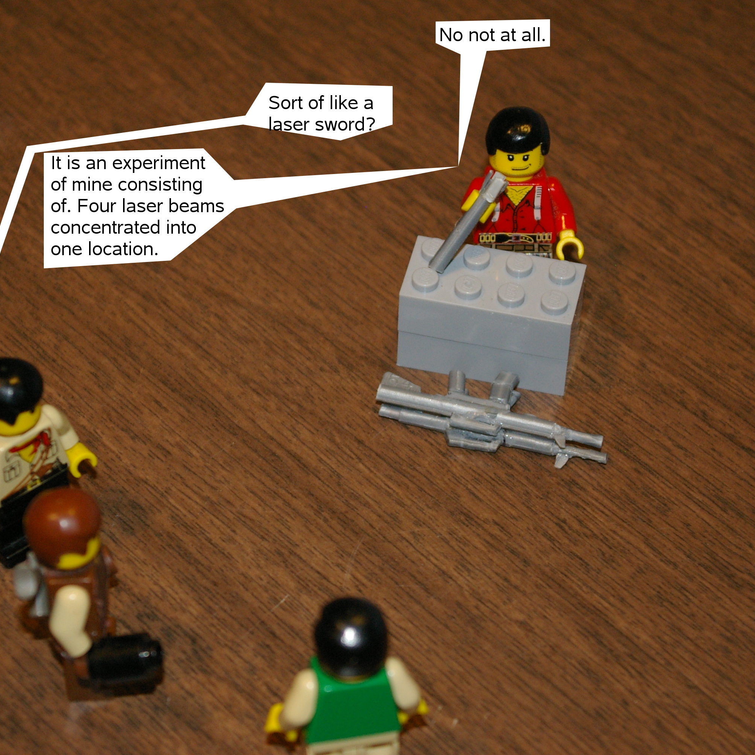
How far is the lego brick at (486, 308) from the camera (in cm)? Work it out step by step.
Edge pixels: (403, 282), (576, 313)
Physical size ≈ 3.3 cm
Size in pixels = √((576 - 403)² + (313 - 282)²) = 176 px
Focal length ≈ 2580 px
Depth = focal length × physical size / size in pixels = 2580 × 3.3 / 176 = 48.4 cm
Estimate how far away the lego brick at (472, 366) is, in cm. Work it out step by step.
Edge pixels: (397, 348), (565, 378)
Physical size ≈ 3.2 cm
Size in pixels = √((565 - 397)² + (378 - 348)²) = 171 px
Depth = focal length × physical size / size in pixels = 2580 × 3.2 / 171 = 48.3 cm
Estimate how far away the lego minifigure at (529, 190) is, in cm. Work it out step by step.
Edge pixels: (505, 108), (548, 257)
Physical size ≈ 2.9 cm
Size in pixels = √((548 - 505)² + (257 - 108)²) = 155 px
Depth = focal length × physical size / size in pixels = 2580 × 2.9 / 155 = 48.3 cm
